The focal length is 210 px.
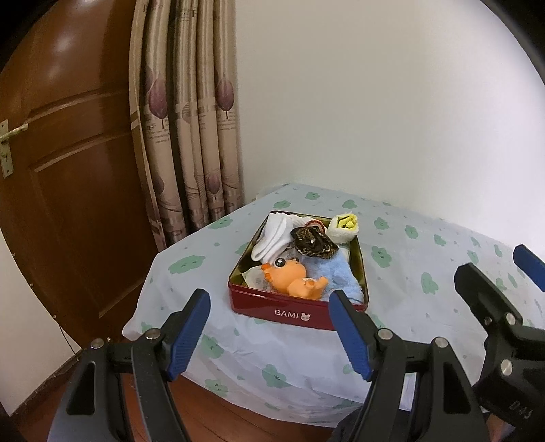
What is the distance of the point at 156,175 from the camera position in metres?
0.60

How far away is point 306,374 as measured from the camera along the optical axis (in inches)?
8.18

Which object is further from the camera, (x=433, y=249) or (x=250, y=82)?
(x=250, y=82)

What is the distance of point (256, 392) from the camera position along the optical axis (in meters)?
0.27

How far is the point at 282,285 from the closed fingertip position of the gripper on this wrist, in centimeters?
13.4

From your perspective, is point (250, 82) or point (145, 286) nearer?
point (145, 286)

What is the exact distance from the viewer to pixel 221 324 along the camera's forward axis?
26.9cm

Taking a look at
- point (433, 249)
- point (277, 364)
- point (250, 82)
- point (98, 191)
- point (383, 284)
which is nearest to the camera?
point (277, 364)

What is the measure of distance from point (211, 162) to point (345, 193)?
52.7cm

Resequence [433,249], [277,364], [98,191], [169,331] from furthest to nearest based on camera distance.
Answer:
[98,191], [433,249], [277,364], [169,331]

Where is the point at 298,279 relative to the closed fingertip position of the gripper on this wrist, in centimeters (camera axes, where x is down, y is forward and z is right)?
(2.3, 12.8, 3.8)

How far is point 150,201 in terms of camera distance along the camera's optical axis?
625 millimetres

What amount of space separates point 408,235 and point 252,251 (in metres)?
0.42

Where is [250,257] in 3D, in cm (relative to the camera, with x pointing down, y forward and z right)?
(3.9, 32.9, -2.8)

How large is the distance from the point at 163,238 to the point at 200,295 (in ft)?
2.27

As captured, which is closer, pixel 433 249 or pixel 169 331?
pixel 169 331

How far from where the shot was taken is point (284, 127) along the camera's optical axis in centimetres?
71.0

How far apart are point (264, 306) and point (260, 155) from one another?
0.71m

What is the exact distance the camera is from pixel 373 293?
0.994 ft

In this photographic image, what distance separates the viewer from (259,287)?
0.29 meters

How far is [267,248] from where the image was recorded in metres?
0.31

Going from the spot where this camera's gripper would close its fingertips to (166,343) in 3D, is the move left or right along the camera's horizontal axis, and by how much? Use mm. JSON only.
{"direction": "left", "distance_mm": 40}

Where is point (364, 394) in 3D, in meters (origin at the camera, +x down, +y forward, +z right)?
(0.193, 0.174, 0.115)

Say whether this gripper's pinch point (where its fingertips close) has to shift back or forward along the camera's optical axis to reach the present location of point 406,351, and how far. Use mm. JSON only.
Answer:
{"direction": "back", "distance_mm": 73}

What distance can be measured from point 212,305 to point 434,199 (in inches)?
28.25

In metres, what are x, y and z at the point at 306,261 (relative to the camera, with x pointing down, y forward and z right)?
(0.042, 0.301, 0.055)

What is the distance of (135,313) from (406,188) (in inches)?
32.99
